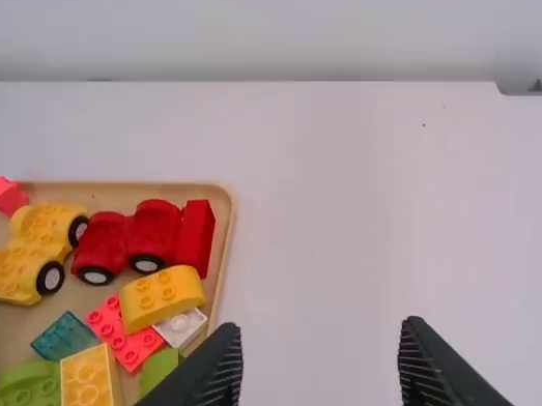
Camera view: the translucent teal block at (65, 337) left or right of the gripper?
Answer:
left
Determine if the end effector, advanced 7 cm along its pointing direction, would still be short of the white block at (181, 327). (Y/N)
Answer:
Y
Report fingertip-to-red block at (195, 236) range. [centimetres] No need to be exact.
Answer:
27
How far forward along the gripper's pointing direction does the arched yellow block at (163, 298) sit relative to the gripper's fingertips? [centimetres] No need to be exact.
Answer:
17
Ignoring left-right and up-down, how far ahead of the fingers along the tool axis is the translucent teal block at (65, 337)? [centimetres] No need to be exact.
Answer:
15
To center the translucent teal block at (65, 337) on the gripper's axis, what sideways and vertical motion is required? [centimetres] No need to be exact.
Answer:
left by 19; down by 15
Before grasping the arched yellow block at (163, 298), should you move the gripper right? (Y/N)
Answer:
N
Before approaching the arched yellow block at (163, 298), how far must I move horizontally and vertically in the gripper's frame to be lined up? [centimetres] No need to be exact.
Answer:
left by 12; down by 13
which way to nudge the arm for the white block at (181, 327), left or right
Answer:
left
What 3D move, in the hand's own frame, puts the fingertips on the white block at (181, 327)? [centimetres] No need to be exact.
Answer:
left by 11; down by 15; forward by 16
